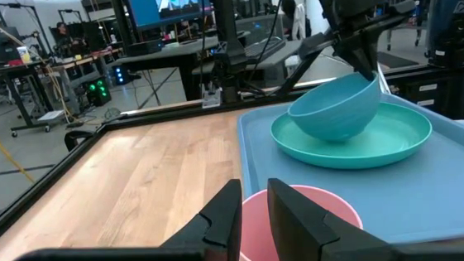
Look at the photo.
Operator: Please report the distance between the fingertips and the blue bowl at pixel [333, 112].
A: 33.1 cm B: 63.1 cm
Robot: A
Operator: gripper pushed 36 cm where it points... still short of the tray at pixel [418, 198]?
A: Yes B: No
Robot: B
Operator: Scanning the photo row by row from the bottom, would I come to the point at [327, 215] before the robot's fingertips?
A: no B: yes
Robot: B
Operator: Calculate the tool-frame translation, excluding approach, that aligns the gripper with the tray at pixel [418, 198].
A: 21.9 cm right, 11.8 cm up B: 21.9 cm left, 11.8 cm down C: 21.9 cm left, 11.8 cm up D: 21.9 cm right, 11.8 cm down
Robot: D
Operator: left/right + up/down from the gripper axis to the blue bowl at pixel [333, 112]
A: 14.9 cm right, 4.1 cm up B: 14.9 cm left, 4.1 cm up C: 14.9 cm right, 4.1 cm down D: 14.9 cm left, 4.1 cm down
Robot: C
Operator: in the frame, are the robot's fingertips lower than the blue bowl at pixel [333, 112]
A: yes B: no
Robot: A
